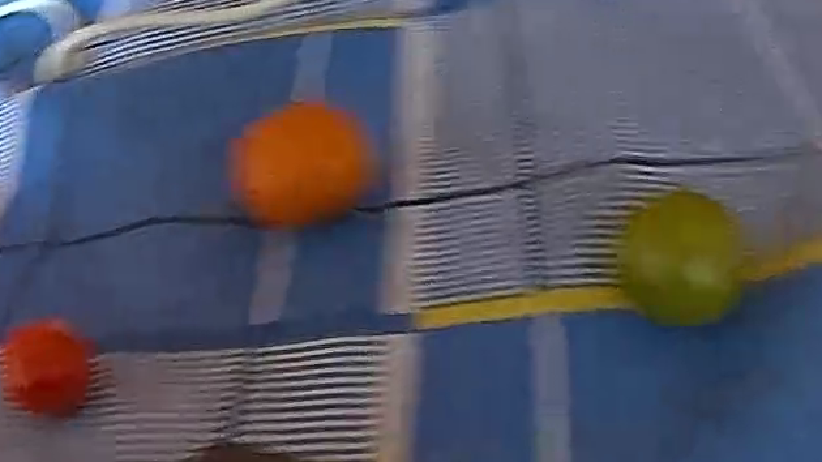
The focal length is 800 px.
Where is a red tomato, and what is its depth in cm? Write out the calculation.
Pixel: (48, 367)
Edges: (45, 320), (45, 416)
Apparent size = 416 − 320 = 96 px
Real size ≈ 2.7 cm
Depth = focal length × real size ÷ apparent size = 800 × 2.7 ÷ 96 = 22.5 cm
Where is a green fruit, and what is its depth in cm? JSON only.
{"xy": [681, 256], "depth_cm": 16.7}
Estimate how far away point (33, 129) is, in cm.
32.5
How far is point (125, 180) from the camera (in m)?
0.29
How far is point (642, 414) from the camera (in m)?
0.17
